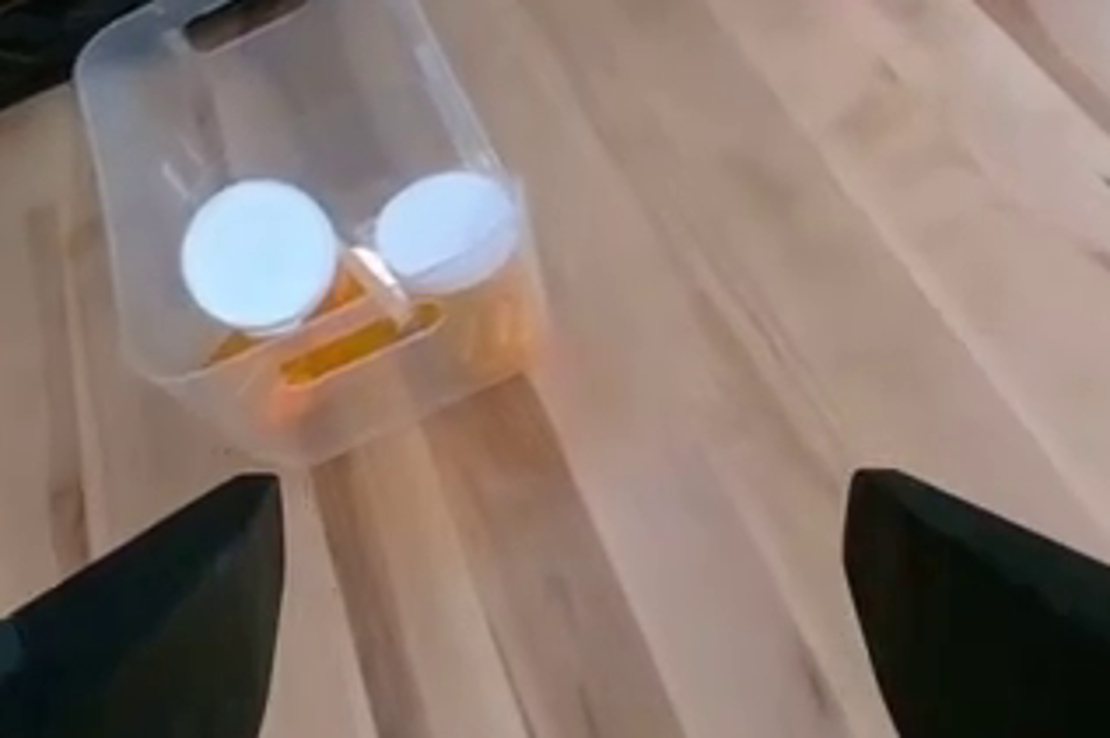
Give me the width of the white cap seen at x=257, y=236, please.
~1.8 inches
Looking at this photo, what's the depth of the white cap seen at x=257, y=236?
~13.0 inches
